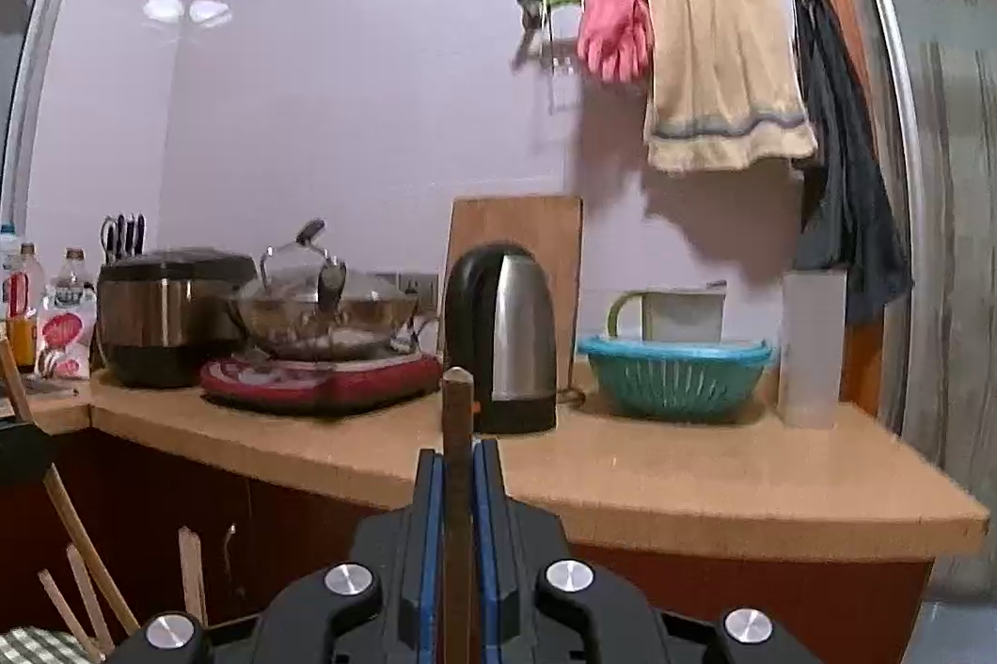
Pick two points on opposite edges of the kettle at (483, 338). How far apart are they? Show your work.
True span ≈ 13.5 cm
Edge pixels: (445, 341), (553, 335)
Apparent span = √((553 − 445)² + (341 − 335)²) = 108 px
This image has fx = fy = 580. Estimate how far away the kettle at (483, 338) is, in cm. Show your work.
Depth = focal length × true span ÷ apparent span = 580 × 13.5 ÷ 108 = 72.5 cm
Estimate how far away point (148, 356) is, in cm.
88.0
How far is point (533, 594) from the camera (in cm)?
7.8
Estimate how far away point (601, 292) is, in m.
1.02
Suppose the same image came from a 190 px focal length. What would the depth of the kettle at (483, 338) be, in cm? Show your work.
Depth = focal length × true span ÷ apparent span = 190 × 13.5 ÷ 108 = 23.8 cm
